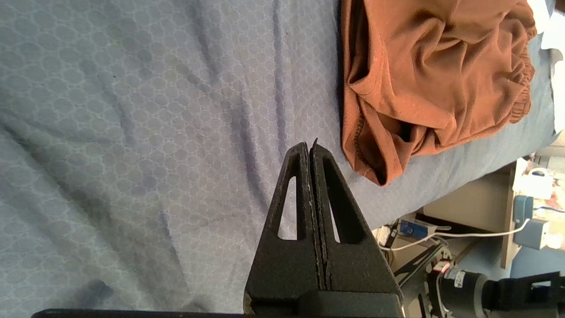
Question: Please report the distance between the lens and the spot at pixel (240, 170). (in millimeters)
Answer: 197mm

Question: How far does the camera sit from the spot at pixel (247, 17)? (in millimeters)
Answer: 178mm

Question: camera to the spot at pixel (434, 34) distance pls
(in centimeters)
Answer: 29.4cm

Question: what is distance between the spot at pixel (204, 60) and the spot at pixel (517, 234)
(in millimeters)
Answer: 1491mm

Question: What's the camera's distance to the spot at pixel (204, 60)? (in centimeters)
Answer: 16.5cm

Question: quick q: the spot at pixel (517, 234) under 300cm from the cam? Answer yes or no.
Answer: yes

